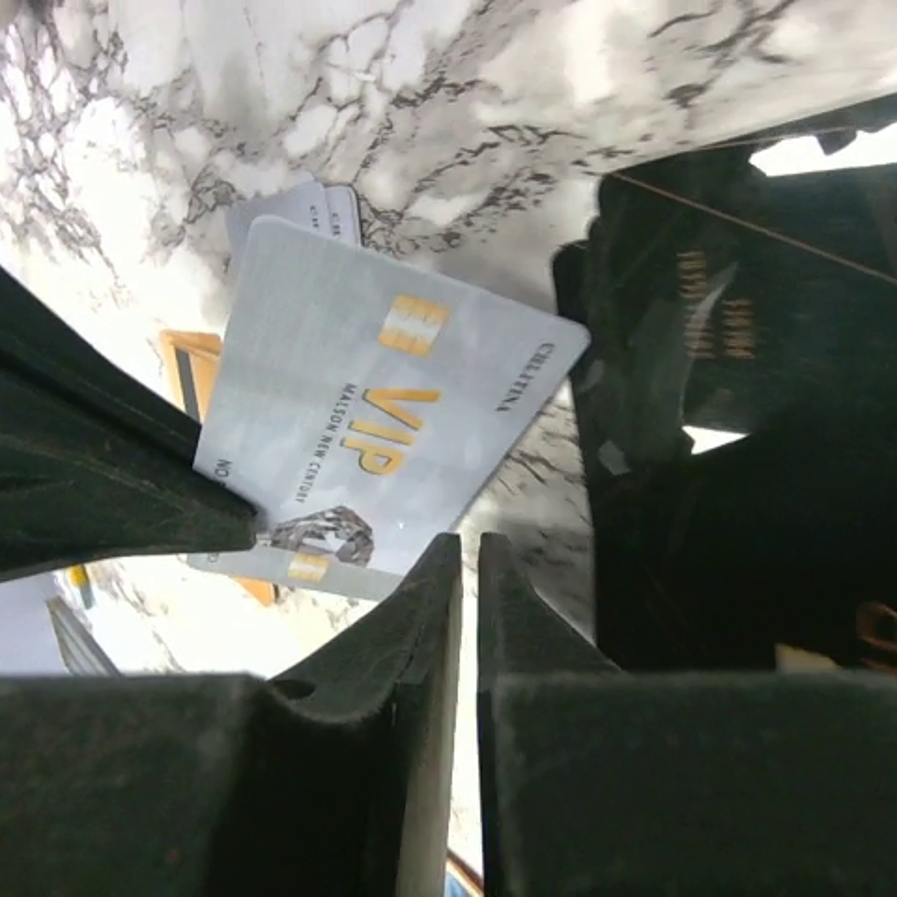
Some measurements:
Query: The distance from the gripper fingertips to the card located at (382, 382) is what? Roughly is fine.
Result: About 4 cm
